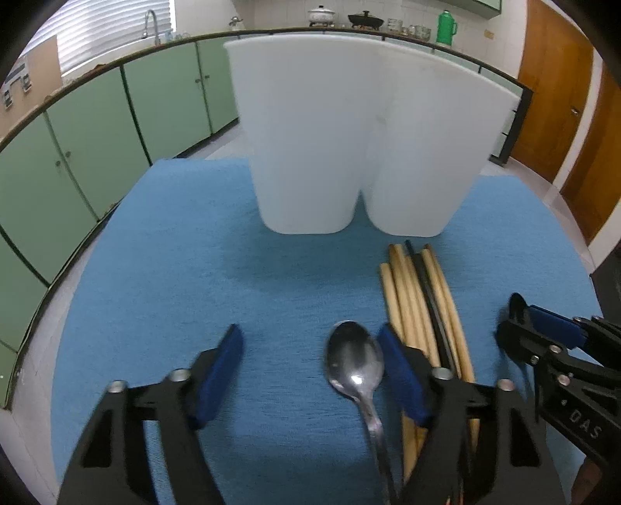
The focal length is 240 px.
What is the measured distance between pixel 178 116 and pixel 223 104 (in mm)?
403

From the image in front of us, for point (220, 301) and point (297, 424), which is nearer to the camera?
point (297, 424)

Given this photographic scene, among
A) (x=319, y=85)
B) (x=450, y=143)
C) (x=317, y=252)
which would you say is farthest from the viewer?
(x=317, y=252)

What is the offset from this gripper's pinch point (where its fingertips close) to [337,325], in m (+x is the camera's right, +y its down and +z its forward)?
(0.015, -0.003, -0.008)

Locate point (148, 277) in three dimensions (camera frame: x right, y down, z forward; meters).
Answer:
(-0.115, 0.009, 0.141)

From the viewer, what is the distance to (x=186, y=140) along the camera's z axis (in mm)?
1179

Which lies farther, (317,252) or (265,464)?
(317,252)

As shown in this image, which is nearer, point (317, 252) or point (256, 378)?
point (256, 378)

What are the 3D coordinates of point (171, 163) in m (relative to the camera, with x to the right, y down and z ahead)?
(-0.170, -0.122, 0.235)

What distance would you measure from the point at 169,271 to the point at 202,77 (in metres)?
1.533

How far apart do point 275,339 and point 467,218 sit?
193 mm

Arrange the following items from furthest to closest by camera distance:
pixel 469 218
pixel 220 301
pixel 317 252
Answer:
pixel 469 218 → pixel 317 252 → pixel 220 301

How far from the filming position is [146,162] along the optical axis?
0.996m

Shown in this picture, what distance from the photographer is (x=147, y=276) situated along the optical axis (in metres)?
0.141

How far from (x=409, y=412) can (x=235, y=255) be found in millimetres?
134

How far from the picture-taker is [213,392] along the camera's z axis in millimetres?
75

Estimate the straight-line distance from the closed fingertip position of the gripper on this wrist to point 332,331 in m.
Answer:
0.016

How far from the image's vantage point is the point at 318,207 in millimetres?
141

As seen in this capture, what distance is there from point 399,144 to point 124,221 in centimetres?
24.0

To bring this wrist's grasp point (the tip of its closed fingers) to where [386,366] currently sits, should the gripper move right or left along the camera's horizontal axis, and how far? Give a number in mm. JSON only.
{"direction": "right", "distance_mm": 37}

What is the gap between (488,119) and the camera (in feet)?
0.253

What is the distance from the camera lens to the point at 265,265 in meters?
0.148

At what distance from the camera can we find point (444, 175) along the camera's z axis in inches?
4.53

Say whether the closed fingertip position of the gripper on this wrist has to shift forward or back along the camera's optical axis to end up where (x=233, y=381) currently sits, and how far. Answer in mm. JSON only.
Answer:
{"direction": "back", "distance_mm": 24}

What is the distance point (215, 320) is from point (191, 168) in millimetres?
183

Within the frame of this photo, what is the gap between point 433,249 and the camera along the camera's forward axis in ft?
0.520

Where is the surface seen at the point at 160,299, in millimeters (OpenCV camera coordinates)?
(-97, 23, 132)
